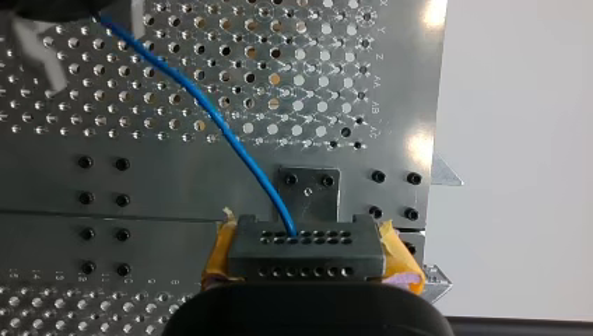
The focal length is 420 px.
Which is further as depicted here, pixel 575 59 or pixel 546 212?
pixel 546 212

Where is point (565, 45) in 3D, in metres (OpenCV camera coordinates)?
(0.218, -0.109, 0.343)

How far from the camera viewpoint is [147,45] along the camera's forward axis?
1.096 ft

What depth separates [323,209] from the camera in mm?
347

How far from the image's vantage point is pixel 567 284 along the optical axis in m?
0.40

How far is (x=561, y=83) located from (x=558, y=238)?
141 millimetres

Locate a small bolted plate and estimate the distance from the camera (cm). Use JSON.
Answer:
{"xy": [308, 184], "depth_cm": 34.4}

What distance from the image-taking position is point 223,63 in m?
0.34

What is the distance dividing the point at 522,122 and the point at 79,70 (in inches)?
14.50

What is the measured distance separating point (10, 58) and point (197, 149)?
165mm

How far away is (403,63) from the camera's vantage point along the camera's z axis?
13.19 inches

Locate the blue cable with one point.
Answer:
(214, 114)

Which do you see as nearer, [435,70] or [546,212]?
[435,70]

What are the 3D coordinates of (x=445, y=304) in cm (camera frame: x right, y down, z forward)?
(14.2, 12.0, 40.8)

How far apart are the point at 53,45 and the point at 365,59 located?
0.25m

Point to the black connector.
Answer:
[308,242]

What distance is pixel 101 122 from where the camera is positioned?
347 millimetres

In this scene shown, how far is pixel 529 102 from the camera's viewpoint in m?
0.35

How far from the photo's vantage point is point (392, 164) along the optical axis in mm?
347
